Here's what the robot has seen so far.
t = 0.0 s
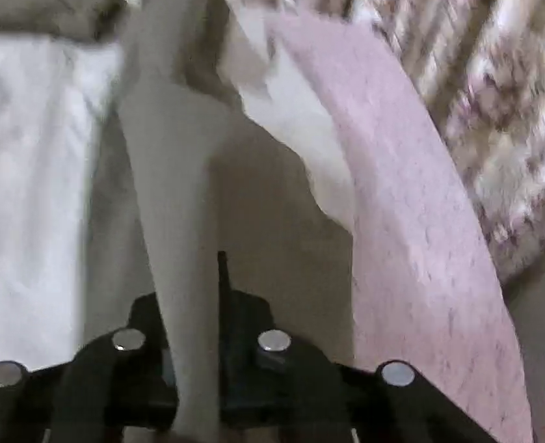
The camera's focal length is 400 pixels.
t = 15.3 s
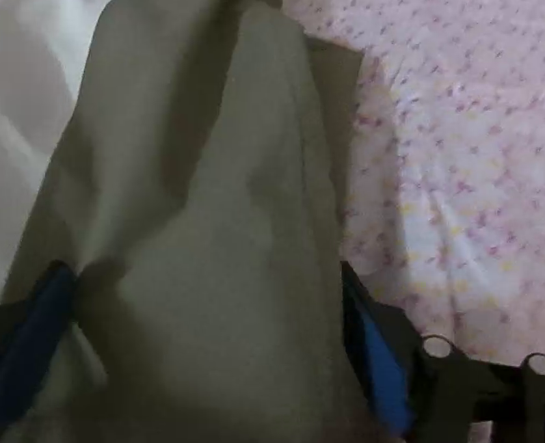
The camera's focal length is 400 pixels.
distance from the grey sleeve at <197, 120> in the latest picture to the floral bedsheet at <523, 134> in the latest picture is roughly 143 mm
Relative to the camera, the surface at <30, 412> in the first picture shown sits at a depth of 61 mm.
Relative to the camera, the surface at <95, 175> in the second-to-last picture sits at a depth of 235 mm.
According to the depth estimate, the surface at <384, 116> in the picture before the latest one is 375 mm from the camera.
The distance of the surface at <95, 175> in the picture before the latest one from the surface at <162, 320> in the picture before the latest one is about 176 mm.
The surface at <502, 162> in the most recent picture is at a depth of 146 mm.
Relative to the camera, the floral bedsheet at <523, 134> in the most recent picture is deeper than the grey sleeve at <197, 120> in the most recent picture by 27 mm.
